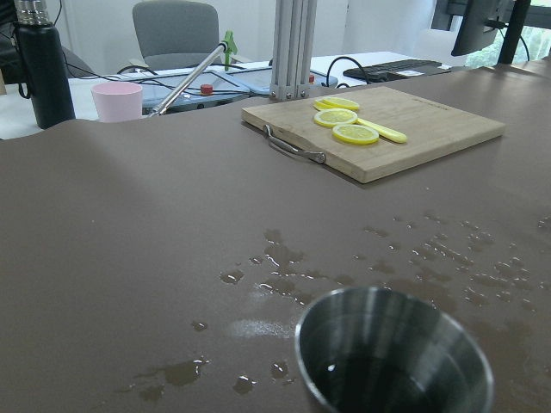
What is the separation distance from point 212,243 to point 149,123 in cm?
29.3

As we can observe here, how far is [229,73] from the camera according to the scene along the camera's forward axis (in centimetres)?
114.2

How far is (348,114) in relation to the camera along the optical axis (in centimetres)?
55.2

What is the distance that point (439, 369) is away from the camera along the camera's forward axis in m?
0.106

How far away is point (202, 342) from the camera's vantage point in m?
0.239

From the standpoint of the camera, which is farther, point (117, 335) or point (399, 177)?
point (399, 177)

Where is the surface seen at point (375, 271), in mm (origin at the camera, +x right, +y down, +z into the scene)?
(77, 48, 309)

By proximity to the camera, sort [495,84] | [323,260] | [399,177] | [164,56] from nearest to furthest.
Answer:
[323,260] → [399,177] → [495,84] → [164,56]

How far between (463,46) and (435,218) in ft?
2.887

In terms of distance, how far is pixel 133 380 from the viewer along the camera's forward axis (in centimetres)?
21.5

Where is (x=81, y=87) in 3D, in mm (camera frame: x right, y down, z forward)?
(-502, -314, 1031)

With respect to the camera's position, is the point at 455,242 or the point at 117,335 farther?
the point at 455,242

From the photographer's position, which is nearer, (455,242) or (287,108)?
(455,242)

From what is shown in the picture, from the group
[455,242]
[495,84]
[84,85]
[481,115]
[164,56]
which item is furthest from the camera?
[164,56]

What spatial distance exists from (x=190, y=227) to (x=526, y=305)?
0.264 m

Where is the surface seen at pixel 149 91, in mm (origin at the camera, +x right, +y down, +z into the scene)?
(-291, -270, 920)

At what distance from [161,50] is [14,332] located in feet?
6.631

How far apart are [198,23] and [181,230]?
6.478 ft

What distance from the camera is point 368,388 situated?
0.118m

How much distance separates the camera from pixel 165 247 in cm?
31.5

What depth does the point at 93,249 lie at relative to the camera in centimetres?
30.8

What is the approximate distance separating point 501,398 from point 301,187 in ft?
0.837

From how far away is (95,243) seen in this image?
0.314m
